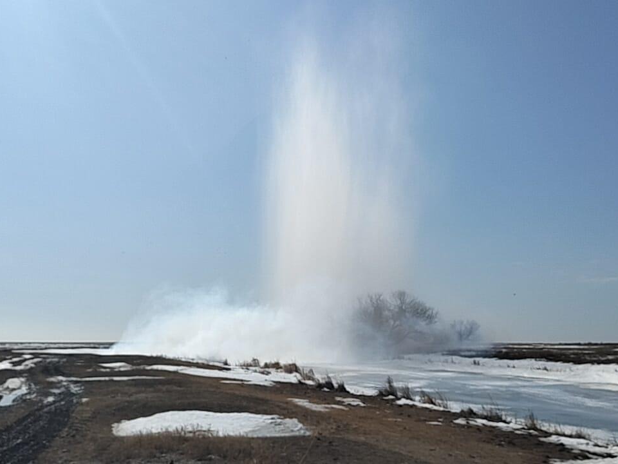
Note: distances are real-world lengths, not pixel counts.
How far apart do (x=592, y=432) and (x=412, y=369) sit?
119 feet

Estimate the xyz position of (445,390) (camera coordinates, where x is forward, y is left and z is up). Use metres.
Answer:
(30.68, -7.35, -8.54)

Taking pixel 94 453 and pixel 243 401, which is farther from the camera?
pixel 243 401

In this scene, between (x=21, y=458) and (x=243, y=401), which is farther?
(x=243, y=401)

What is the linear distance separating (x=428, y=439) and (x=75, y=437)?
890 centimetres

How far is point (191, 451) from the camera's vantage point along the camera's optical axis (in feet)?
41.2

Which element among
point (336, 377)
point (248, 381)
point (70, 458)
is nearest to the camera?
point (70, 458)

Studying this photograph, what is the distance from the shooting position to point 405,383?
3496 cm

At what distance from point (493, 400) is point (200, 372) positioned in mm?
23399

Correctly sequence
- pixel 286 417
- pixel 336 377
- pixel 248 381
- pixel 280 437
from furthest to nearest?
pixel 336 377 → pixel 248 381 → pixel 286 417 → pixel 280 437

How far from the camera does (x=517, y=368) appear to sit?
52.9 metres

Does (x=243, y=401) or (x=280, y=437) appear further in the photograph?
(x=243, y=401)

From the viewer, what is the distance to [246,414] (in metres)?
18.7

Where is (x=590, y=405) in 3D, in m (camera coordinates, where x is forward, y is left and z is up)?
(24.36, -12.26, -7.54)

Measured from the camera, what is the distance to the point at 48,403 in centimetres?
2261

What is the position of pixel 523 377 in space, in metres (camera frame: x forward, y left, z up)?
(41.32, -15.74, -10.71)

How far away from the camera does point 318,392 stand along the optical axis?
2762 cm

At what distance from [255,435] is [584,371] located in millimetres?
36919

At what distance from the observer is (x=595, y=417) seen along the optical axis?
66.4ft

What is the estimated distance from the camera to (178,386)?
29.7 meters

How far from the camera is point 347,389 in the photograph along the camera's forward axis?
29.8 meters

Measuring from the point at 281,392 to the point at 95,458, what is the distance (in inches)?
630

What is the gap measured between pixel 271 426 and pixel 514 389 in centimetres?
1996
